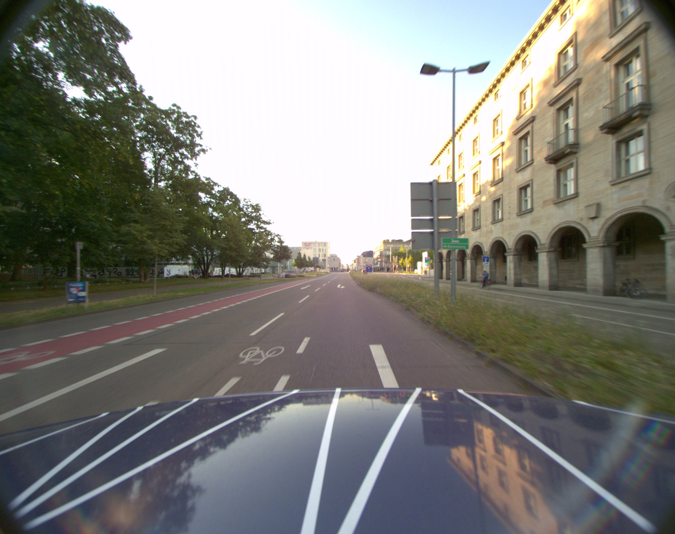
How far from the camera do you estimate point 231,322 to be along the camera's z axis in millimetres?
8105

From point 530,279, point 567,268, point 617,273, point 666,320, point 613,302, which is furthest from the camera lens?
point 530,279

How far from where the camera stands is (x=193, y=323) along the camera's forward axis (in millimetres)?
8125

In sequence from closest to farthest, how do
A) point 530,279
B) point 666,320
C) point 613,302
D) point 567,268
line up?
point 666,320
point 613,302
point 567,268
point 530,279

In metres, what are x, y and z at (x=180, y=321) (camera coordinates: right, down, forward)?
(-5.72, 1.86, 8.57)

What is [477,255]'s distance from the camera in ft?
110

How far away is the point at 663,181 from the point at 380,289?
1424 cm

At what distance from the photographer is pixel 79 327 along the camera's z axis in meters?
8.04

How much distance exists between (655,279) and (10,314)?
33.0 meters

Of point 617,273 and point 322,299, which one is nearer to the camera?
point 322,299

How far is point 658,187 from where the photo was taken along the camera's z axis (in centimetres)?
1131

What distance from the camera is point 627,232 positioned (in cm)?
1775

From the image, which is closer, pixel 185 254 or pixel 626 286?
pixel 626 286

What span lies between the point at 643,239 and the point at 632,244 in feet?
2.05

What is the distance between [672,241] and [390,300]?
42.7 feet

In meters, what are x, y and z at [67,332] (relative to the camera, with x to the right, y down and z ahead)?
(-8.45, 1.95, 7.38)

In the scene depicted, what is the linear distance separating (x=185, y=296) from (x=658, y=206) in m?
26.3

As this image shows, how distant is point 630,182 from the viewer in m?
12.4

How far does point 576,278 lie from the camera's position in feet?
62.4

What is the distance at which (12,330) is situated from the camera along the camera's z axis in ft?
24.5

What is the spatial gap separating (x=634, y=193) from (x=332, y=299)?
16.7 meters

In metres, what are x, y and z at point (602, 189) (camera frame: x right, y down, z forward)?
(15.38, -4.66, 13.85)

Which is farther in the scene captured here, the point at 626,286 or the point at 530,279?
the point at 530,279
